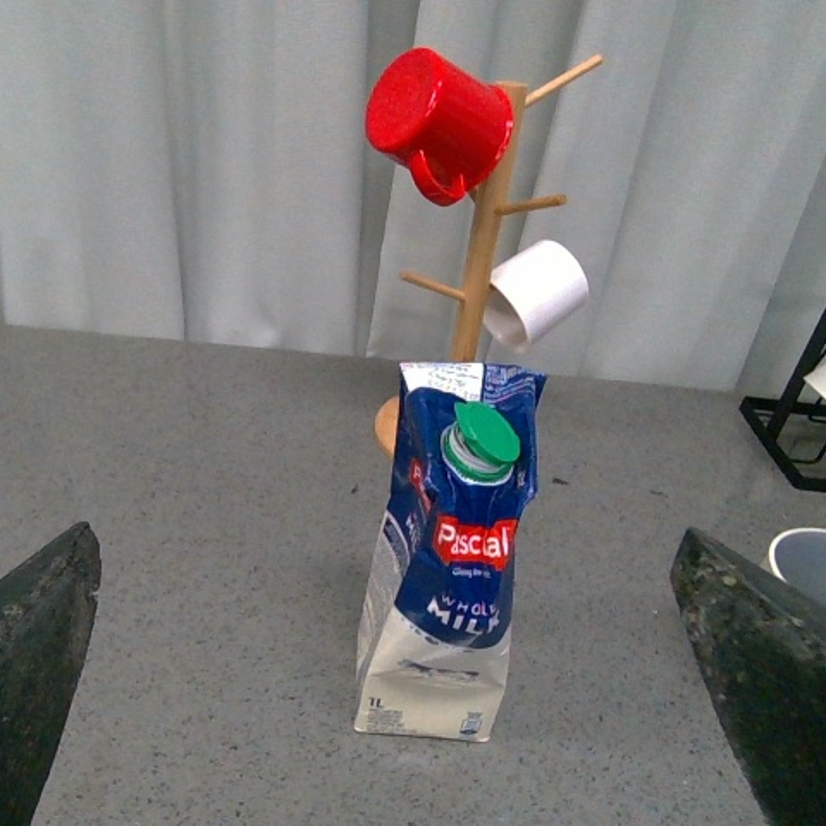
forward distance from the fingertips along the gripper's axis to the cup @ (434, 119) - 0.36 meters
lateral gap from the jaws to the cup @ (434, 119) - 0.06 meters right
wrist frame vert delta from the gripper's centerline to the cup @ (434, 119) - 0.02 meters up
